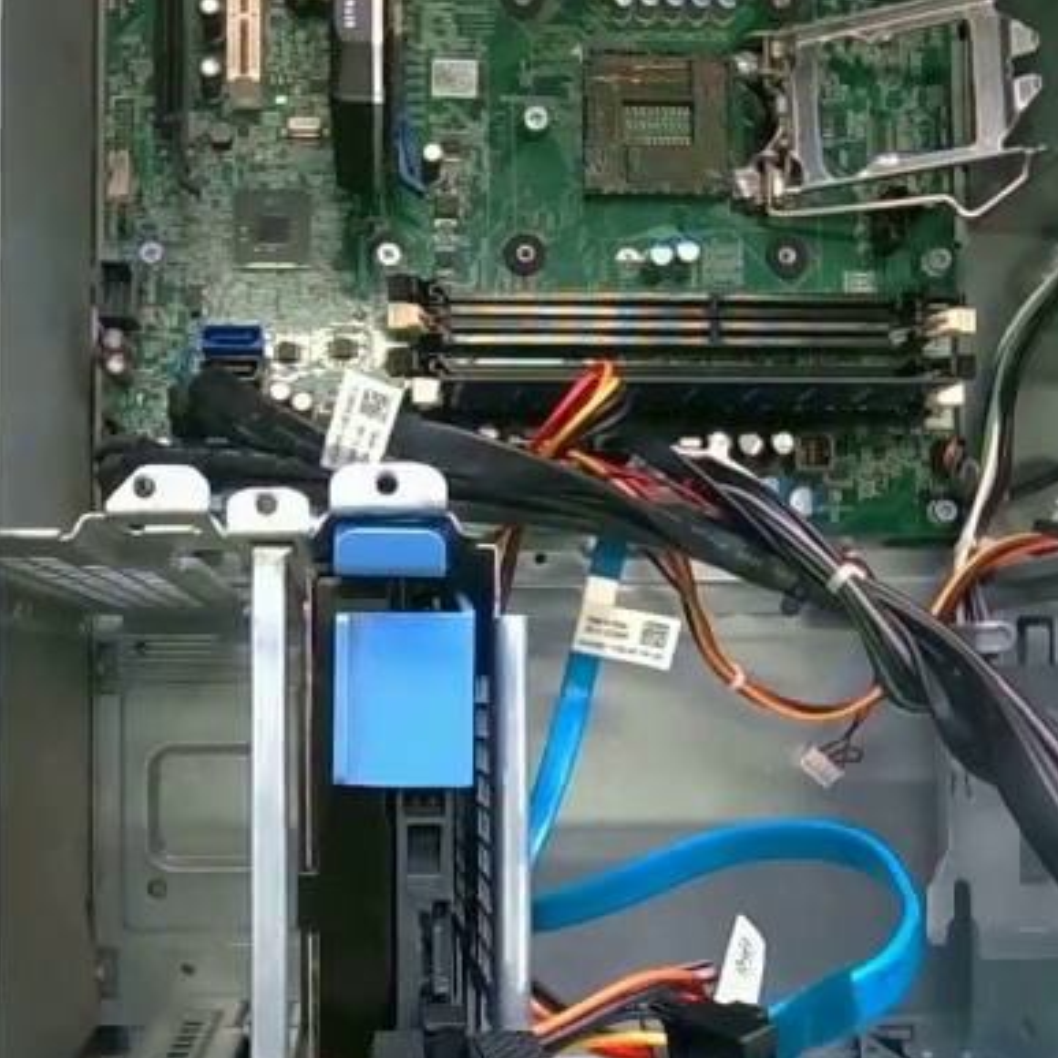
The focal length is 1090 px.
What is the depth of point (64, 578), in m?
0.218
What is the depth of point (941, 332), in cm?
29.3
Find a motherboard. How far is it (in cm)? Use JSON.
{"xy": [468, 200], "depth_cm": 30.7}
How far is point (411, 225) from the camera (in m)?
0.307
